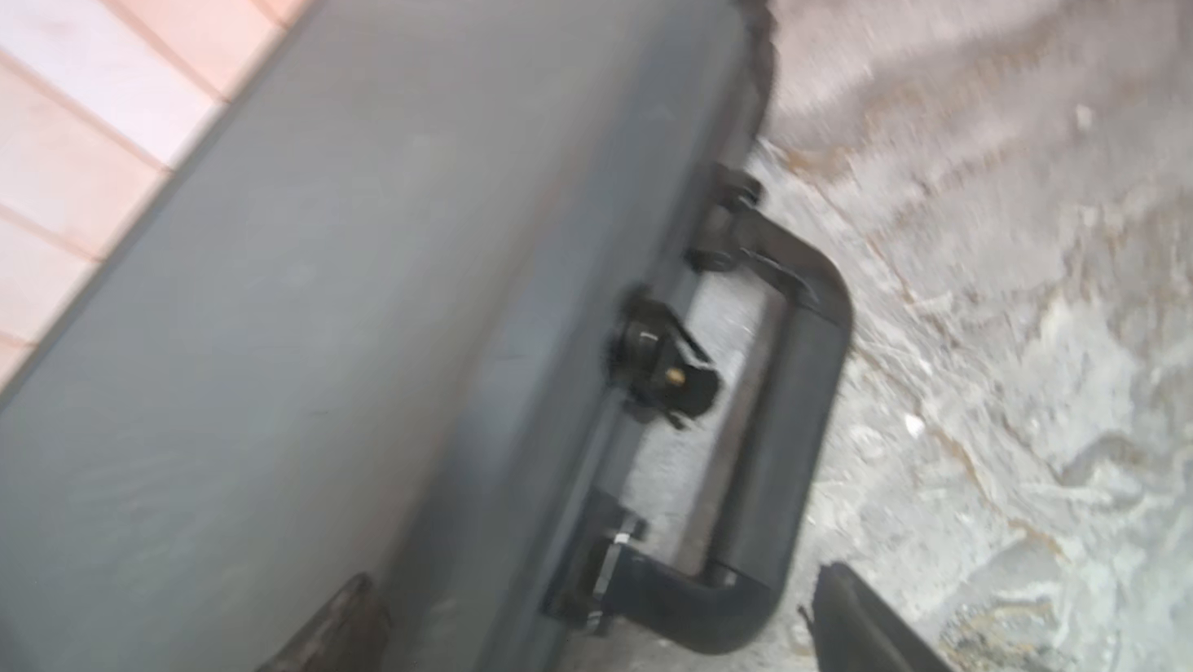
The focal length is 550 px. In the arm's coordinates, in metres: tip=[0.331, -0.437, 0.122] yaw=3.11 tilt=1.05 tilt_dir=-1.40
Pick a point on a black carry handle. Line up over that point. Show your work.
Black carry handle: at (707, 611)
Where the gripper would land: (691, 608)
Gap right in the picture ≈ 0.004 m
Gap up in the picture ≈ 0.000 m
Picture right, in the arm's axes = (cos(yaw), sin(yaw)) = (cos(3.11), sin(3.11)) = (-1.000, 0.032)
Picture up, in the arm's axes = (-sin(yaw), cos(yaw)) = (-0.032, -1.000)
Move = gap right × picture right + gap up × picture up = 0.004 × (-1.000, 0.032) + 0.000 × (-0.032, -1.000) = (-0.004, 0.000) m
Target = tip + move = (0.331, -0.437) + (-0.004, 0.000) = (0.327, -0.437) m
Distance to move = √((-0.004)² + 0.000²) = 0.004 m
Lined up before moving (within 0.02 m)? 0.004 < 0.02, so yes
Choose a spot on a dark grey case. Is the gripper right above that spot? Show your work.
Dark grey case: at (273, 526)
Where the gripper would land: (691, 608)
Gap right in the picture ≈ -0.088 m
Gap up in the picture ≈ 0.015 m
Picture right, in the arm's axes = (cos(yaw), sin(yaw)) = (cos(3.11), sin(3.11)) = (-1.000, 0.032)
Picture up, in the arm's axes = (-sin(yaw), cos(yaw)) = (-0.032, -1.000)
Move = gap right × picture right + gap up × picture up = -0.088 × (-1.000, 0.032) + 0.015 × (-0.032, -1.000) = (0.088, -0.018) m
Target = tip + move = (0.331, -0.437) + (0.088, -0.018) = (0.419, -0.455) m
Distance to move = √(0.088² + (-0.018)²) = 0.090 m
Lined up (within 0.02 m)? 0.090 ≥ 0.02, so no
